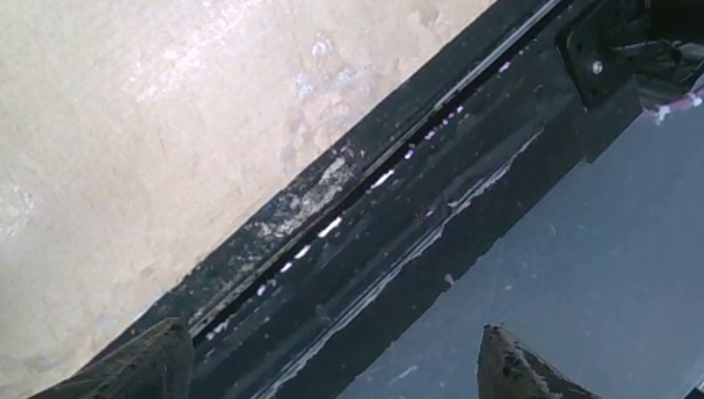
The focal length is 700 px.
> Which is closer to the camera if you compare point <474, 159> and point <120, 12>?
point <120, 12>
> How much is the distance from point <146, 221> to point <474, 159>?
223 millimeters
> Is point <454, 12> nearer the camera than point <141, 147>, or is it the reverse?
point <141, 147>
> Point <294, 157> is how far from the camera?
414 millimeters
